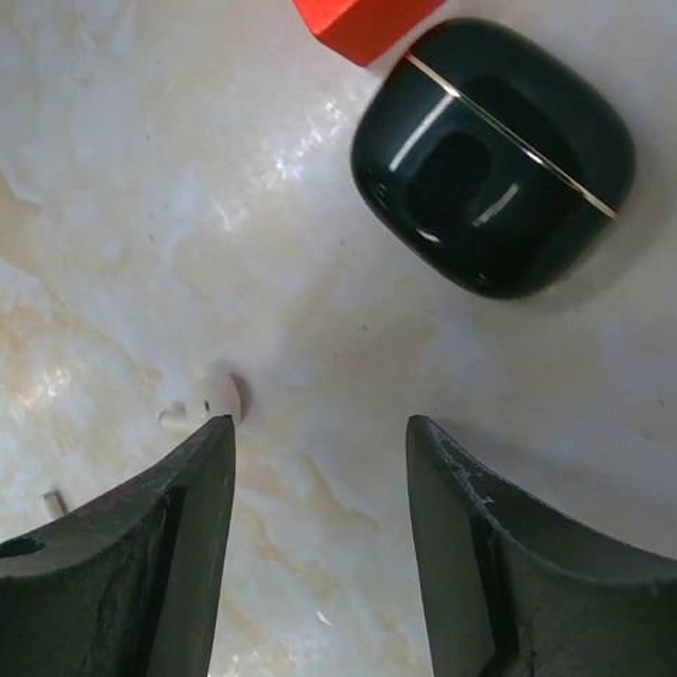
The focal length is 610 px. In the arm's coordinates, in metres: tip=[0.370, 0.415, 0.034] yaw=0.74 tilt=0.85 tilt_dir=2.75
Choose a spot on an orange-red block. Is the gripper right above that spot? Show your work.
Orange-red block: at (360, 27)
Going straight down, the gripper lands at: (344, 415)
Error right in the image ≈ 0.013 m
Error up in the image ≈ 0.088 m
Image right, in the arm's axes = (cos(yaw), sin(yaw)) = (cos(0.74), sin(0.74)) = (0.738, 0.674)
Image up, in the arm's axes = (-sin(yaw), cos(yaw)) = (-0.674, 0.738)
Move = error right × image right + error up × image up = 0.013 × (0.738, 0.674) + 0.088 × (-0.674, 0.738) = (-0.050, 0.074) m
New position = tip + move = (0.370, 0.415) + (-0.050, 0.074) = (0.320, 0.489) m
Distance to move = √((-0.050)² + 0.074²) = 0.089 m
Lined up (within 0.02 m)? 0.089 ≥ 0.02, so no
